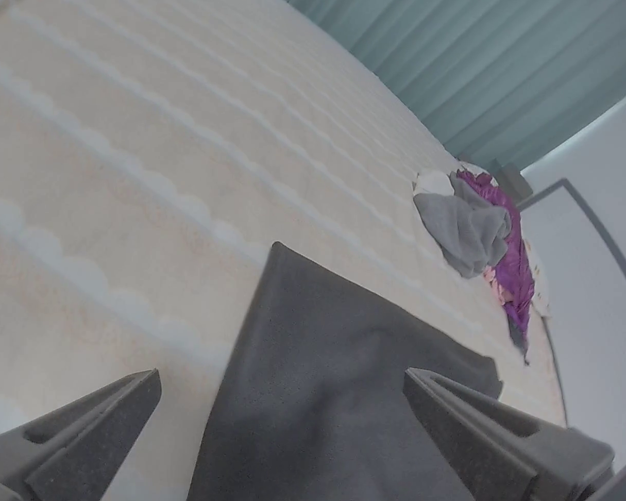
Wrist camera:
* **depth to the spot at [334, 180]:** 30.1 cm
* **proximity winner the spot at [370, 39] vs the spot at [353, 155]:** the spot at [353, 155]
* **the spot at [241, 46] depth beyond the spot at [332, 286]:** 13.4 cm
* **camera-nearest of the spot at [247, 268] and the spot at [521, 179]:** the spot at [247, 268]
